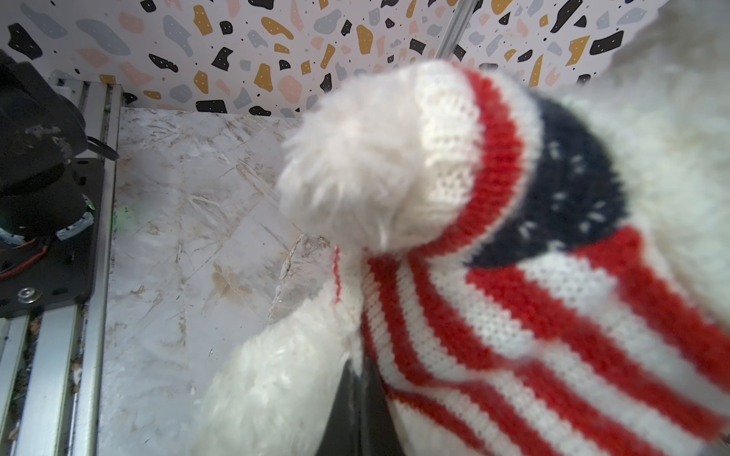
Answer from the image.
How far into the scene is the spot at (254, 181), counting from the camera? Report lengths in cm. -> 41.7 cm.
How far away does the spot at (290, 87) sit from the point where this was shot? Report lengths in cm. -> 60.7 cm, roughly.
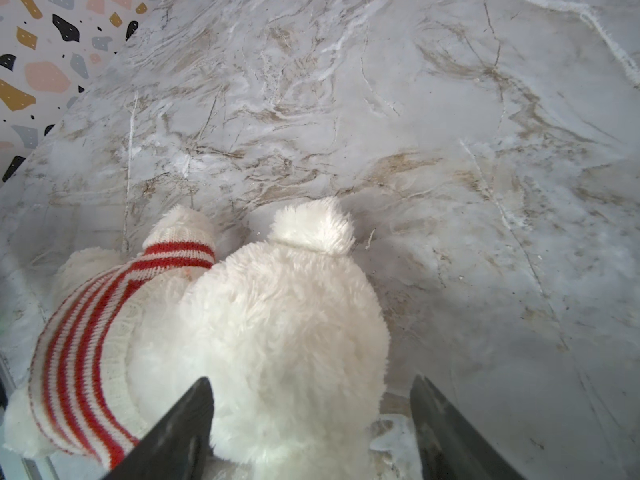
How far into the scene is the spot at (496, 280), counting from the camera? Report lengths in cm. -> 19.8 cm.
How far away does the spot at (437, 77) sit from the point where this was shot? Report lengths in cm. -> 27.8 cm, roughly.
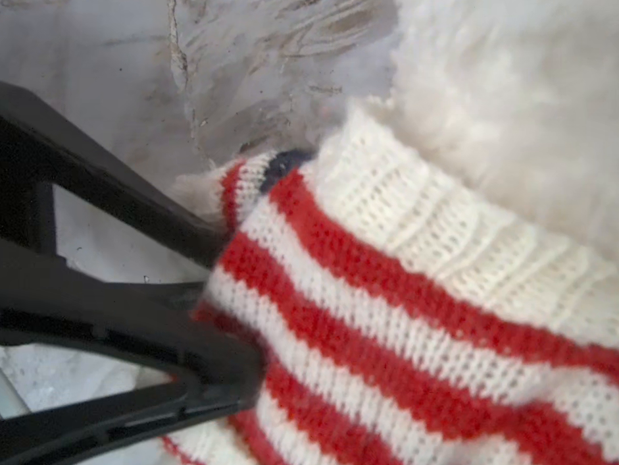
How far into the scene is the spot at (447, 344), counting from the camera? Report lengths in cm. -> 8.1 cm.
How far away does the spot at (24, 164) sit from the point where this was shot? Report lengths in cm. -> 12.7 cm, roughly.
